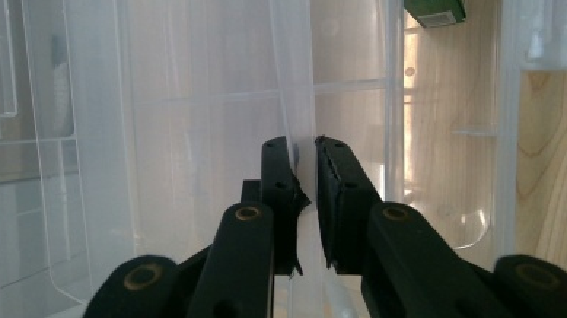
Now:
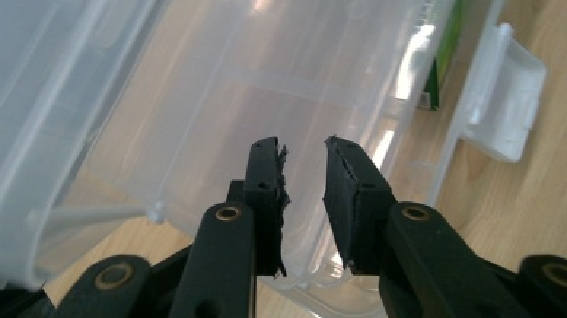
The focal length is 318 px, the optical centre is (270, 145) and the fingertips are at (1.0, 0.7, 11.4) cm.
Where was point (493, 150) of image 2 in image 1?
out of view
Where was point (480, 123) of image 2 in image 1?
[545, 50]
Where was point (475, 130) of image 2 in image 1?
[540, 60]
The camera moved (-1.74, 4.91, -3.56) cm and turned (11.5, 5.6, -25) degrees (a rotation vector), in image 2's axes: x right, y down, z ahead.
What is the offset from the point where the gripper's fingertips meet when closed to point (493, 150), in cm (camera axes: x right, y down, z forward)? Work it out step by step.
Match in image 1: out of view, so can't triangulate
Depth ≈ 19.5 cm
Right of the camera = (x - centre x) × depth / focal length = (493 - 270) × 19.5 / 318 = 13.7 cm
Down from the camera = (y - centre y) × depth / focal length = (150 - 145) × 19.5 / 318 = 0.3 cm
From the fingertips = (right, down, depth) - fingertips = (13.7, 0.3, 19.5) - (1.0, 0.7, 11.4) = (12.7, -0.4, 8.1) cm
Is that point where the fingertips would close? no
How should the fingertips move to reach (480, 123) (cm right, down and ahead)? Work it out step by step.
Match in image 1: (545, 50)
Lens distortion: small
Corrected for the turn = (545, 50) rotated by (-11.5, -5.6, 25) degrees = (495, 226)
Parallax in y = 226 - 123 = 103 px
Pixels from centre = 226 - 145 = 81 px
Depth = (focal length × move down - pixels from centre × move ahead) / parallax = (318 × 4.91 - 81 × (-3.56)) / 103 = (1561.38 - (-288.36)) / 103 = 1849.74 / 103 = 18.0 cm
Right of the camera = (x - centre x) × depth / focal length = (480 - 270) × 18.0 / 318 = 11.9 cm
Down from the camera = (y - centre y) × depth / focal length = (123 - 145) × 18.0 / 318 = -1.2 cm
From the fingertips = (right, down, depth) - fingertips = (11.9, -1.2, 18.0) - (1.0, 0.7, 11.4) = (10.9, -1.9, 6.6) cm
Is that point where the fingertips would close? no
